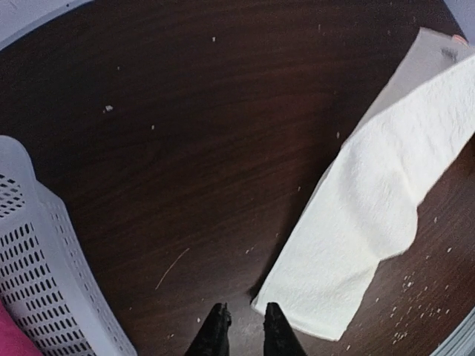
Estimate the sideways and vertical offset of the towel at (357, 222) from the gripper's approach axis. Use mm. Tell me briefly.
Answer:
The gripper should go 124 mm right and 57 mm down.
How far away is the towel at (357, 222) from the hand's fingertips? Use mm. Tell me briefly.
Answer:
Roughly 206 mm.
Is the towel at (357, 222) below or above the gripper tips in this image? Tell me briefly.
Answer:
In the image, the towel at (357, 222) is above the gripper tips.
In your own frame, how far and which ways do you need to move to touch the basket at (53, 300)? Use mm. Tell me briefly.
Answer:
Go 207 mm left, 107 mm down and 63 mm forward.
